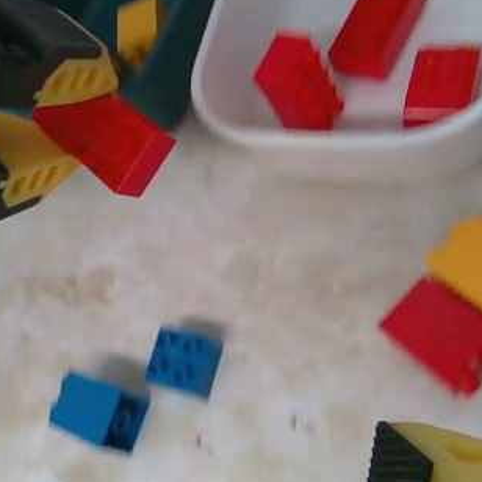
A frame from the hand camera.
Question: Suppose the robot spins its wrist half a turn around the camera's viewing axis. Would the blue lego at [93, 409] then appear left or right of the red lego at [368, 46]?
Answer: right

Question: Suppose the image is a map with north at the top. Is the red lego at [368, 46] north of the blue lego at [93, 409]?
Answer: yes

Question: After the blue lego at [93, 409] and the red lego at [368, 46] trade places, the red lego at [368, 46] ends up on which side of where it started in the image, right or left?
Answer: left

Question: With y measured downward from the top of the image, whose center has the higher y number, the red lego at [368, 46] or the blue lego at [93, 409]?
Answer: the blue lego

